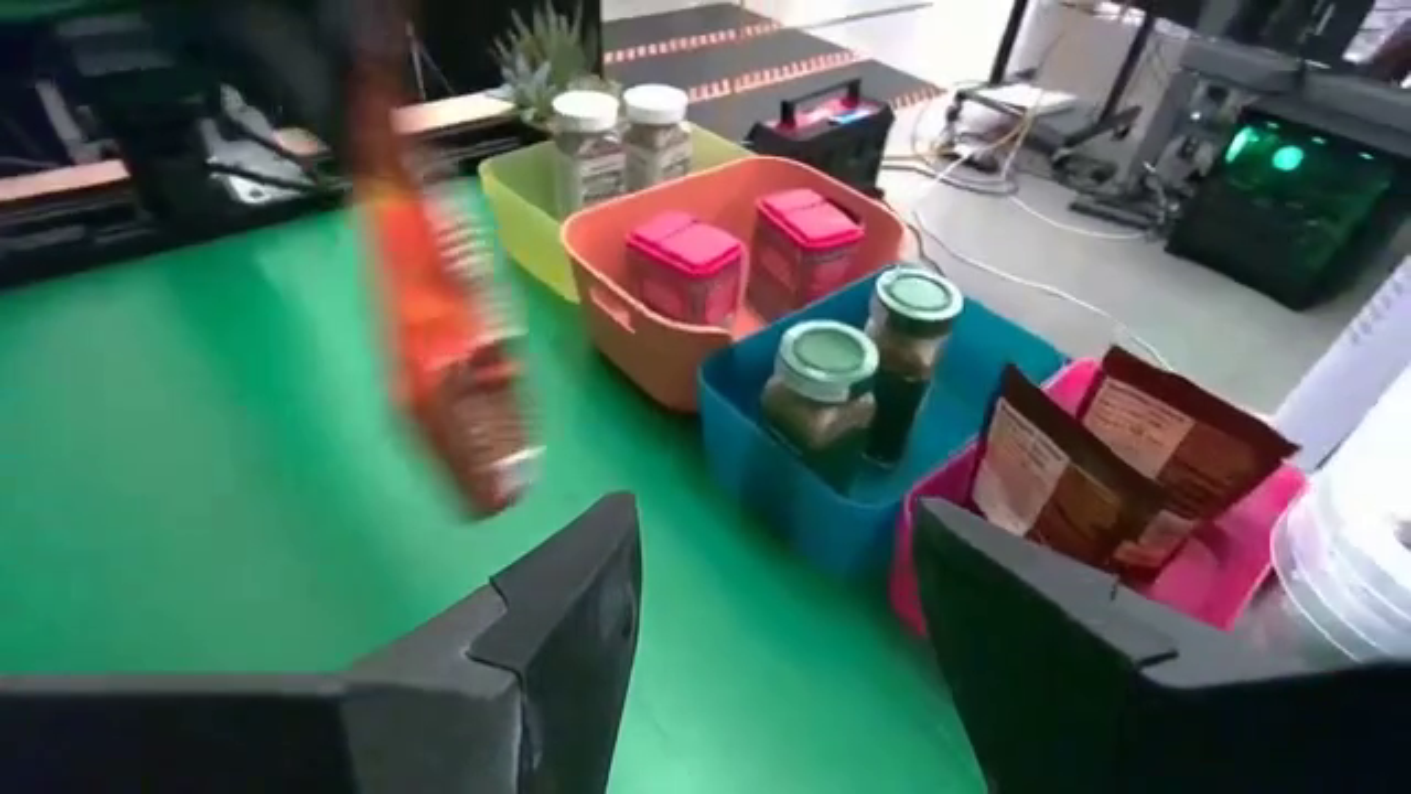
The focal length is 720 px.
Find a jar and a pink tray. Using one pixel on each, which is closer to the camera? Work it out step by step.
Jar: pixel (816, 400), depth: about 32.0 cm
Pink tray: pixel (1207, 583), depth: about 36.7 cm
Depths: 32.0 < 36.7
Answer: jar
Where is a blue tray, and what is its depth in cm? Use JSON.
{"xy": [834, 526], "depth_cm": 33.7}
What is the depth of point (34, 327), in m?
0.460
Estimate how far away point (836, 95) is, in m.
2.141
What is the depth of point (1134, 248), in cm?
233.3
